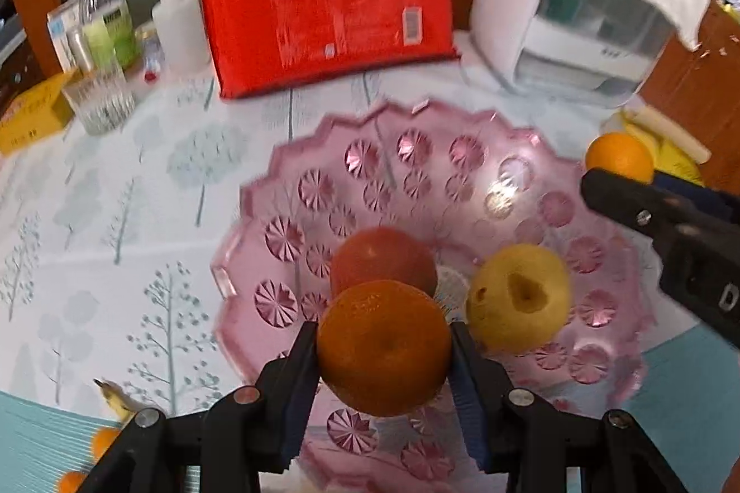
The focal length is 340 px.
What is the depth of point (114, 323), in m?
0.210
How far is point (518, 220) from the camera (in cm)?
25.9
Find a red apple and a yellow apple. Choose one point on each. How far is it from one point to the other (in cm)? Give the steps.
Red apple: at (383, 257), depth ≈ 18.9 cm
Yellow apple: at (520, 305), depth ≈ 19.0 cm
Gap in the image plane ≈ 8.7 cm
Depth gap = 19.0 - 18.9 = 0.1 cm
Distance = sqrt(gap in the image plane^2 + depth gap^2) = sqrt(8.7^2 + 0.1^2) = 8.7 cm
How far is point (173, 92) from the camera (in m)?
0.344
